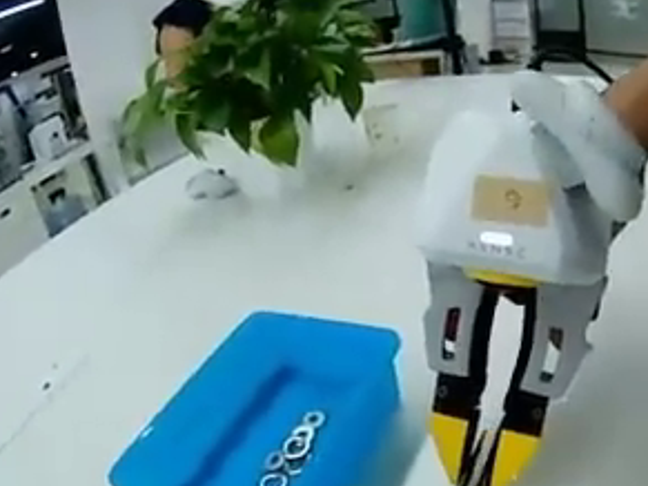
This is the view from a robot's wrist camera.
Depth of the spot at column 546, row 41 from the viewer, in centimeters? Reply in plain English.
Along the camera's viewing axis, the spot at column 546, row 41 is 508.0 cm out.
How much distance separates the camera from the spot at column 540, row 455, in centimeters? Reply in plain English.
Along the camera's viewing axis, the spot at column 540, row 455 is 23.0 cm out.
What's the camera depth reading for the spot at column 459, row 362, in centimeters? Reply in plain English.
The spot at column 459, row 362 appears at a camera distance of 21.9 cm.
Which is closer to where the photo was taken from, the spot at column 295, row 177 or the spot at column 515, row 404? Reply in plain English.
Weighing the spot at column 295, row 177 against the spot at column 515, row 404 for camera distance, the nearer is the spot at column 515, row 404.
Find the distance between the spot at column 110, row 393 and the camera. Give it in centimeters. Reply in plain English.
The distance between the lens and the spot at column 110, row 393 is 39.0 cm.
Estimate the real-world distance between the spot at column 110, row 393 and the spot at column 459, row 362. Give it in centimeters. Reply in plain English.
The actual distance between the spot at column 110, row 393 and the spot at column 459, row 362 is close to 32.6 cm.
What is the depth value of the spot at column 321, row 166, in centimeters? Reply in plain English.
Along the camera's viewing axis, the spot at column 321, row 166 is 83.3 cm out.
